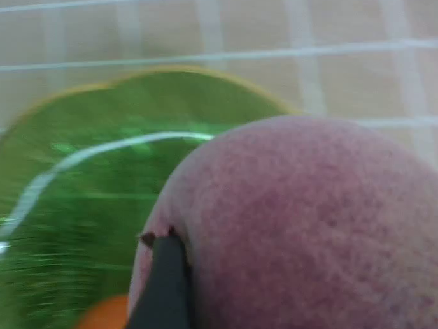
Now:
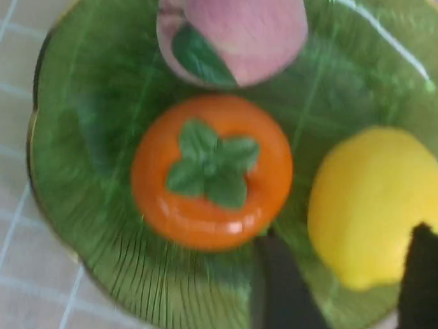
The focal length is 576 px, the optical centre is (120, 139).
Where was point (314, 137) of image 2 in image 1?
hidden
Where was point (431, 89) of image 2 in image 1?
hidden
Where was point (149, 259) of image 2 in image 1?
out of view
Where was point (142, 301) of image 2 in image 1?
out of view
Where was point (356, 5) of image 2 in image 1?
hidden
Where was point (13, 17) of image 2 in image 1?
out of view
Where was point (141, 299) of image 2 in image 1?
out of view
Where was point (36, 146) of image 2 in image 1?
out of view
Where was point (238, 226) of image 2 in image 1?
out of view
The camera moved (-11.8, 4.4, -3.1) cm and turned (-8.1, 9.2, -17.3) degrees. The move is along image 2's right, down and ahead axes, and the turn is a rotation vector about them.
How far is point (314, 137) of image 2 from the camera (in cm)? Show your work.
Match in image 1: hidden, so can't triangulate
Estimated depth ≈ 34.1 cm
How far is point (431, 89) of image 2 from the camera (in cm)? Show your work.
Match in image 1: hidden, so can't triangulate
Estimated depth ≈ 32.2 cm
